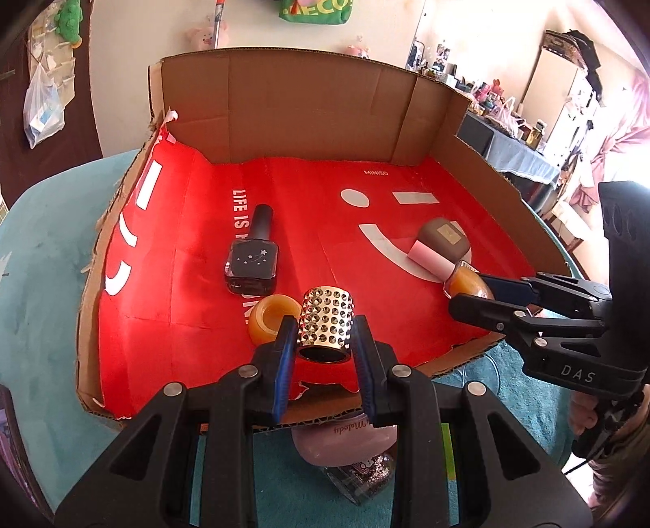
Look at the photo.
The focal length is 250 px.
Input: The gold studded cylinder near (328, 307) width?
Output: Maybe 2.3 cm.
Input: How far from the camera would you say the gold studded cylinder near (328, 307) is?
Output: It's 10.9 cm away.
